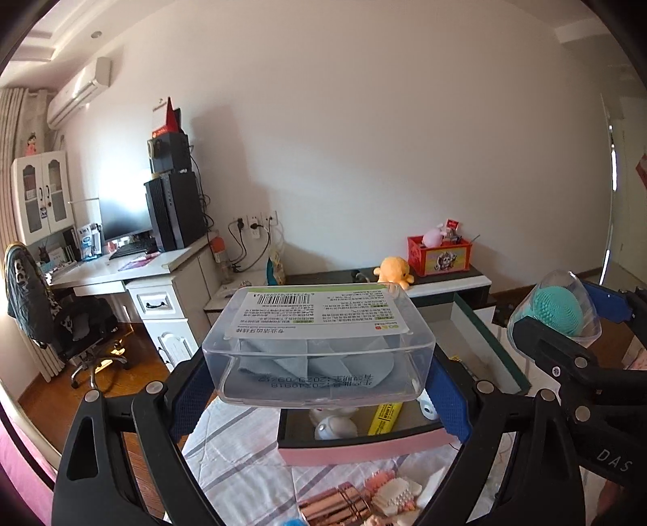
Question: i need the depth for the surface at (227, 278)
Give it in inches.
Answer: 53.1 in

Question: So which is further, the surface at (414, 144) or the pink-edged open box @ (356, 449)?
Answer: the surface at (414, 144)

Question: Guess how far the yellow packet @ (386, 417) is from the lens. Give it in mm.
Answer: 236 mm

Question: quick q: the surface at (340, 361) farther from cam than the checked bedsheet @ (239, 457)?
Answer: no

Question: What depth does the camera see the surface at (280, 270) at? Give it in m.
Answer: 1.322 m

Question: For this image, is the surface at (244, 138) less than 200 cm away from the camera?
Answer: yes

